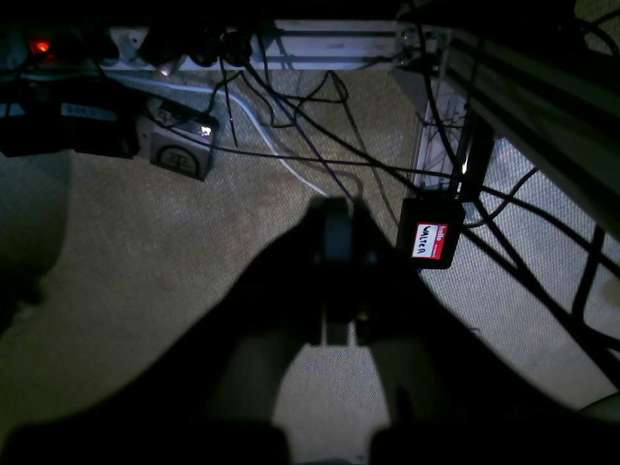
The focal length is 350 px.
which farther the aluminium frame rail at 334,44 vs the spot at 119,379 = The spot at 119,379.
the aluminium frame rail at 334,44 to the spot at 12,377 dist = 1.302 m.
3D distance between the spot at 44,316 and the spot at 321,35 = 0.945 m.
